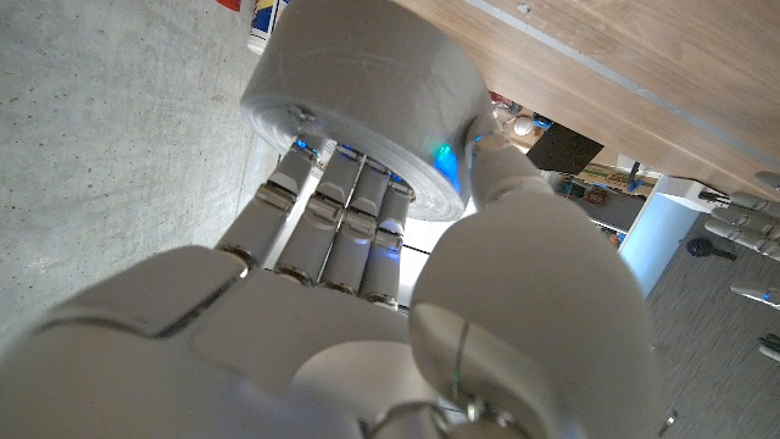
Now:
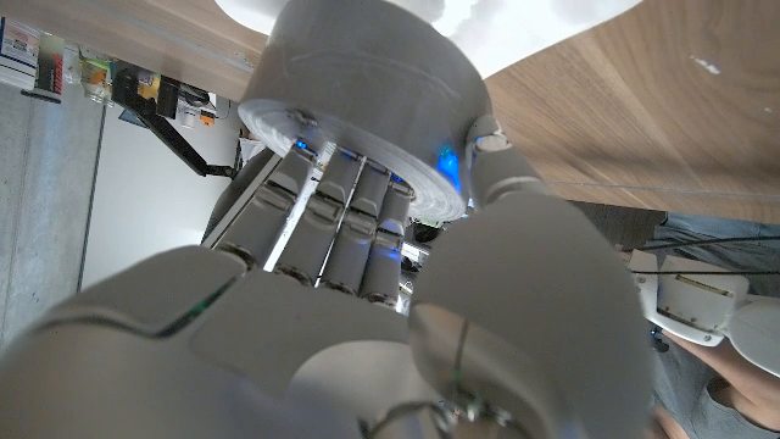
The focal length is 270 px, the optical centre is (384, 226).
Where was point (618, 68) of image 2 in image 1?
out of view
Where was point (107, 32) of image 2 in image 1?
out of view
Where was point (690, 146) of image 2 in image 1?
out of view
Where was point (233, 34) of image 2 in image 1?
out of view
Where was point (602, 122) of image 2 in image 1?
out of view
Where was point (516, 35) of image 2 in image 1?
out of view
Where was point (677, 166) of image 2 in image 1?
out of view
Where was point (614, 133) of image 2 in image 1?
out of view
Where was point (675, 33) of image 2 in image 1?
out of view
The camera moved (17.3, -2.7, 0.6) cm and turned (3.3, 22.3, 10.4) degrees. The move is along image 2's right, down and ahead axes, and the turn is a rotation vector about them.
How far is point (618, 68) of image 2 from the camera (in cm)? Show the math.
Same point in image 1: out of view, so can't triangulate
Depth ≈ 19.9 cm
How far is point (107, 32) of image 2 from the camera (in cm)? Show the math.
Same point in image 1: out of view, so can't triangulate
Depth ≈ 38.1 cm
